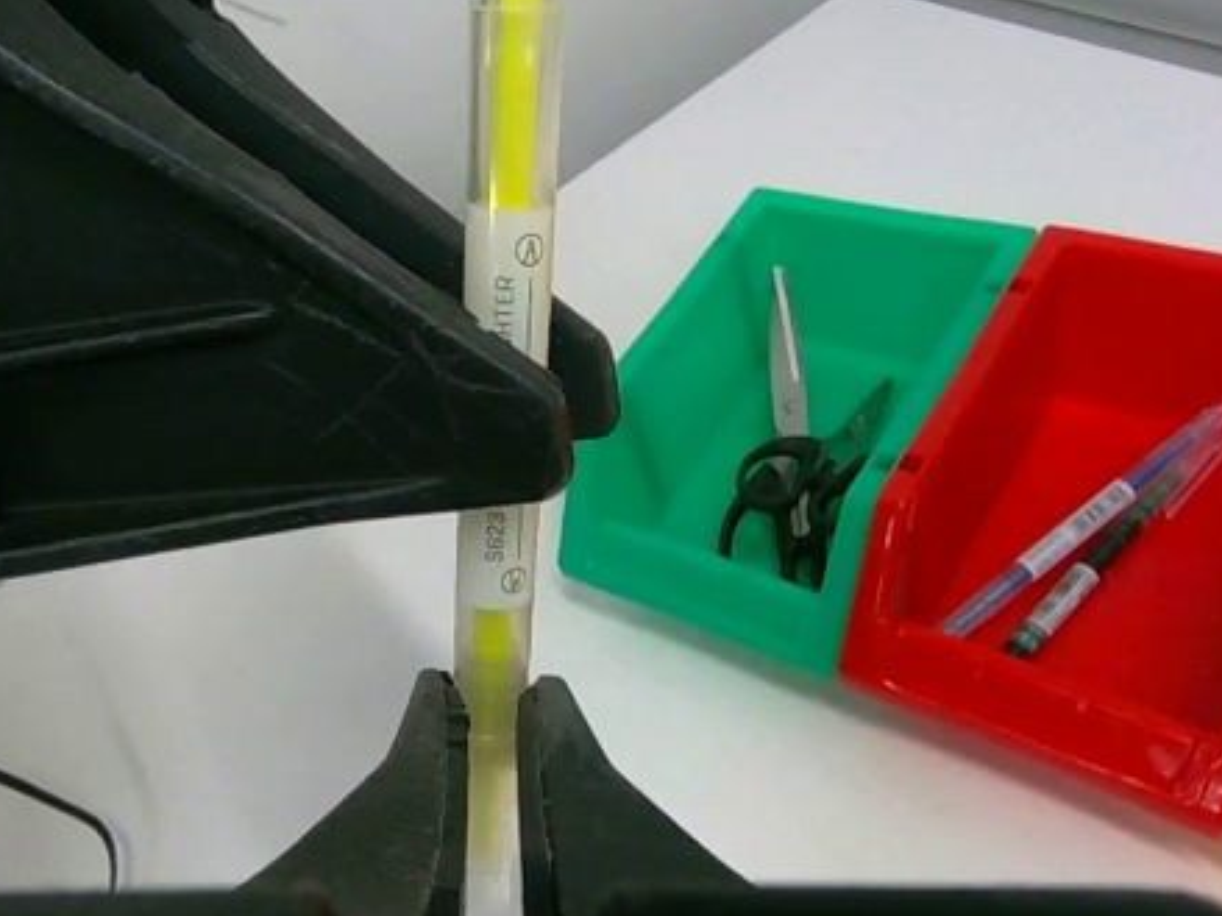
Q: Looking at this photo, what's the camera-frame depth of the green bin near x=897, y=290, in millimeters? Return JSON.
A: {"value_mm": 433}
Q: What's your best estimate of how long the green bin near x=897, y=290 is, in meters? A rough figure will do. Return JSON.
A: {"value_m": 0.18}
